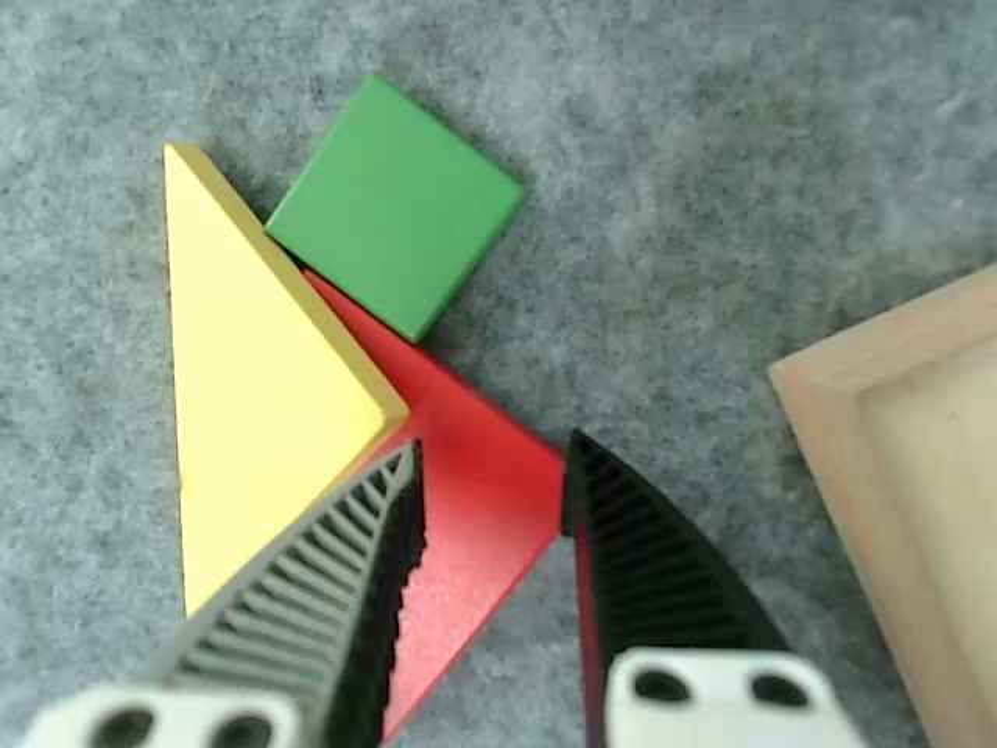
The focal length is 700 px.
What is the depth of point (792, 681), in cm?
7.5
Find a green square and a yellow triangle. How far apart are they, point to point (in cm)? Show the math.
Green square: pixel (398, 204), depth ~ 12.8 cm
Yellow triangle: pixel (257, 382), depth ~ 12.8 cm
Offset in the image plane ~ 4.1 cm
Depth offset = 12.8 - 12.8 = 0.0 cm
Total distance = sqrt(offset in the image plane**2 + depth offset**2) = sqrt(4.1**2 + 0.0**2) = 4.1 cm
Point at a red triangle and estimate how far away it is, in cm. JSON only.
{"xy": [469, 516], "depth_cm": 13.3}
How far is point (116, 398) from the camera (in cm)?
14.8
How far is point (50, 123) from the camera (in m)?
0.143
